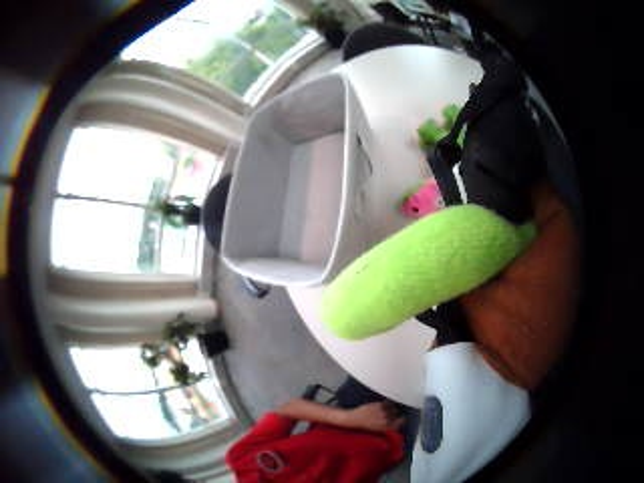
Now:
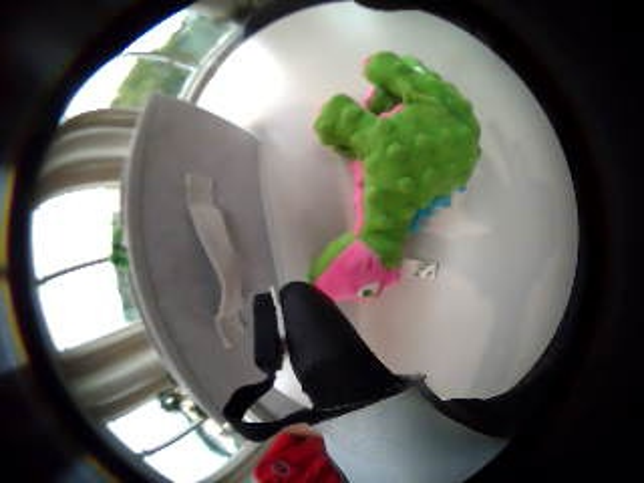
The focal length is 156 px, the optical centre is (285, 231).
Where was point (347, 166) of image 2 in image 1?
[420, 150]
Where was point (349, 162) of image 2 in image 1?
[421, 148]
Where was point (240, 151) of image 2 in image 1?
[363, 121]
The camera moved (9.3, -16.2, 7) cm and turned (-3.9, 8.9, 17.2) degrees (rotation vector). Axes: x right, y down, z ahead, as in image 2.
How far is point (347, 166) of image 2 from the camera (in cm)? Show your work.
Match in image 1: (420, 150)
Lens distortion: too large to triangulate
Depth ≈ 17.1 cm
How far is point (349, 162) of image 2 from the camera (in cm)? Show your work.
Match in image 1: (421, 148)
Lens distortion: too large to triangulate
Depth ≈ 16.9 cm
